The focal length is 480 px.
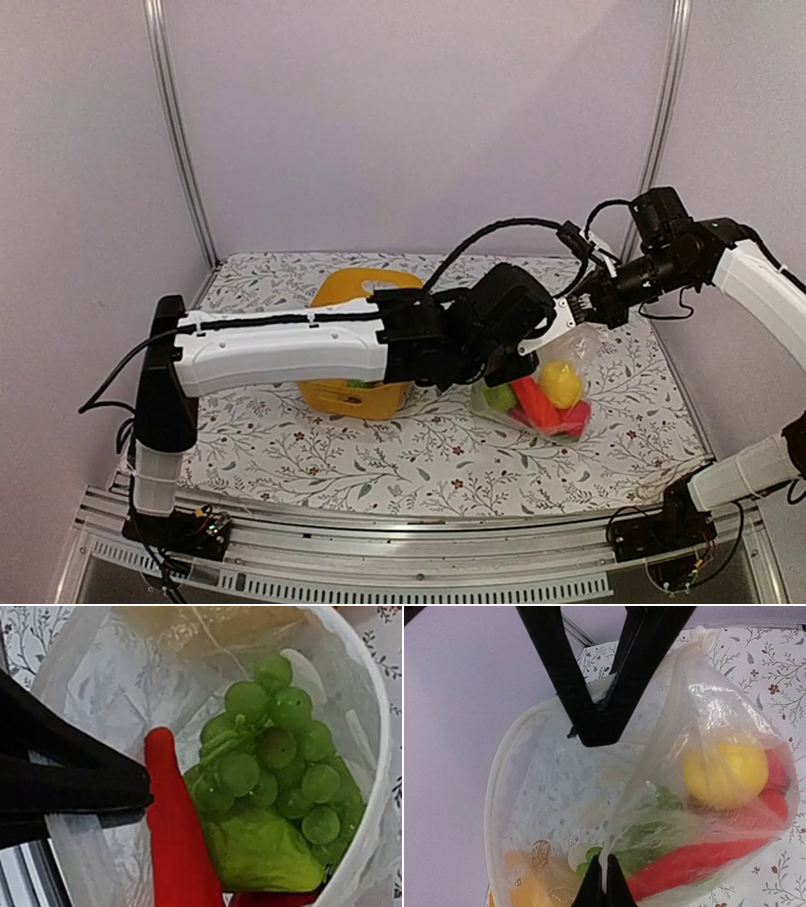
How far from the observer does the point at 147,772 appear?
0.139 meters

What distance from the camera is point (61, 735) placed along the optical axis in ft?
0.447

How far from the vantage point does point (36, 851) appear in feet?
1.378

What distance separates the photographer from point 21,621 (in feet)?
1.722

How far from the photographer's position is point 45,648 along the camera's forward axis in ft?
1.623

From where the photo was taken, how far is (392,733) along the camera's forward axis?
1.116 feet

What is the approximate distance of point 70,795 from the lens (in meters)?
0.120

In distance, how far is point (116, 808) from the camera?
0.129 metres
